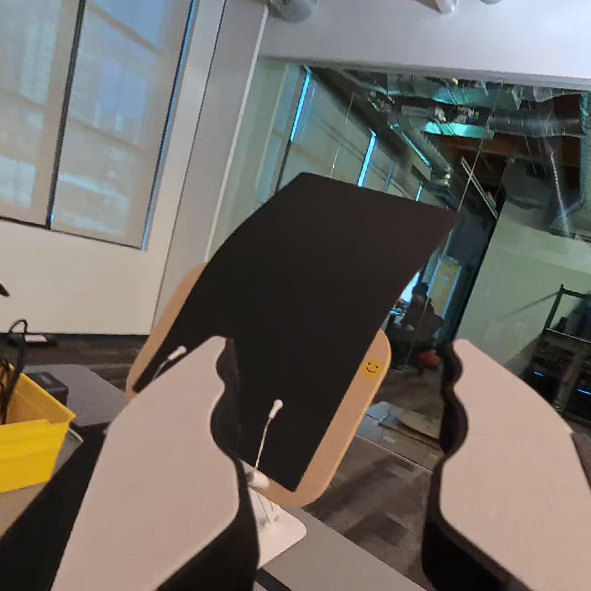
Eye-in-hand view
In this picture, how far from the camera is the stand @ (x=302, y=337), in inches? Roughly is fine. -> 22 in.
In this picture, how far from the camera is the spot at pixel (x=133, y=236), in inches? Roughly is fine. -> 148 in.
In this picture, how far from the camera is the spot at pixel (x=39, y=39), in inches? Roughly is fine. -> 120 in.
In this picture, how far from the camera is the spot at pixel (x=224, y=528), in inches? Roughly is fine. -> 3 in.
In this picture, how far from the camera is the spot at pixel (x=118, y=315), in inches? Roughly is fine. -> 147 in.
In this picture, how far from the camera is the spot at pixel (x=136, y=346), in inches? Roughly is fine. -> 148 in.
